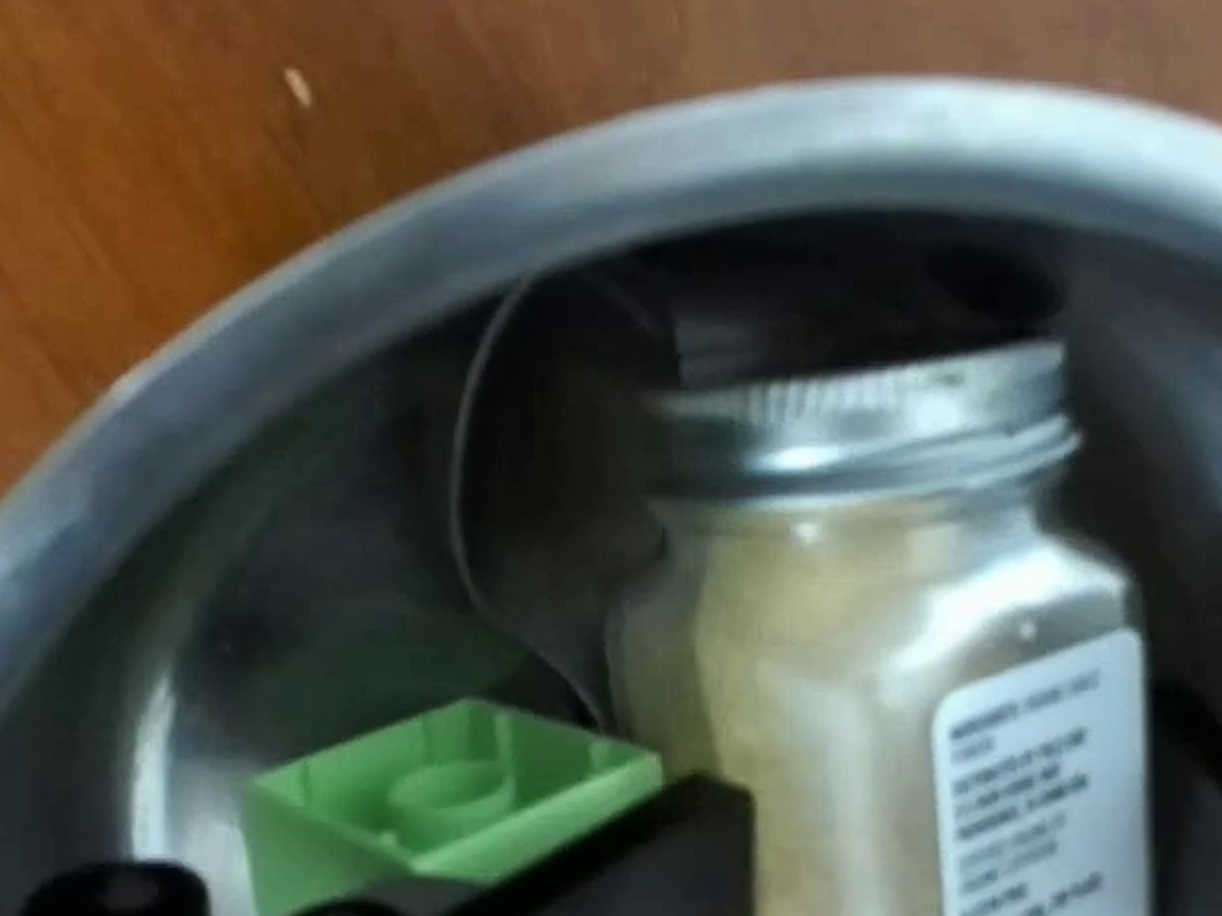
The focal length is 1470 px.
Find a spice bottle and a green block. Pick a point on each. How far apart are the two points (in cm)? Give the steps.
Spice bottle: pixel (869, 621), depth ≈ 14.1 cm
Green block: pixel (449, 797), depth ≈ 14.9 cm
Difference across the image ≈ 4.5 cm
Depth difference = 14.9 - 14.1 = 0.8 cm
Total distance = √(difference across the image² + depth difference²) = √(4.5² + 0.8²) = 4.6 cm
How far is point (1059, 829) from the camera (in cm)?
14.9
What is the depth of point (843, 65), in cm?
17.1
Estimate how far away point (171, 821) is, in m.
0.173
